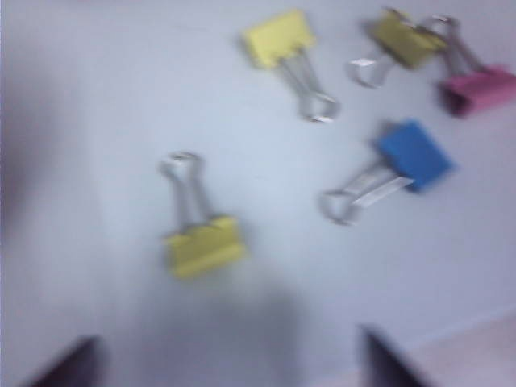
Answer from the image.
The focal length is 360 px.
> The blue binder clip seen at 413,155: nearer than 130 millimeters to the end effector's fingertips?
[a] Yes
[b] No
a
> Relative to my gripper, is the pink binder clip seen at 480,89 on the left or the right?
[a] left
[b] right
b
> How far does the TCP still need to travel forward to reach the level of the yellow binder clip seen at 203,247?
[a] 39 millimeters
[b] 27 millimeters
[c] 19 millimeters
a
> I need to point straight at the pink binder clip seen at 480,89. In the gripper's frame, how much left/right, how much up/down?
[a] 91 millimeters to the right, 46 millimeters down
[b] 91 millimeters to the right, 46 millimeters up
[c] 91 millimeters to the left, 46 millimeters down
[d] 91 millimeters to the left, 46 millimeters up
b
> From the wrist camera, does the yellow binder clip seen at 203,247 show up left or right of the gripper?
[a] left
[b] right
a
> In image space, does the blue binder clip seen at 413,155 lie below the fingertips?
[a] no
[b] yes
a
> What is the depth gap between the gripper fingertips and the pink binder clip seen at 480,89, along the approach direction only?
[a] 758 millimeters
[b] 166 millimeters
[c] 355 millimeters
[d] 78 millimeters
d
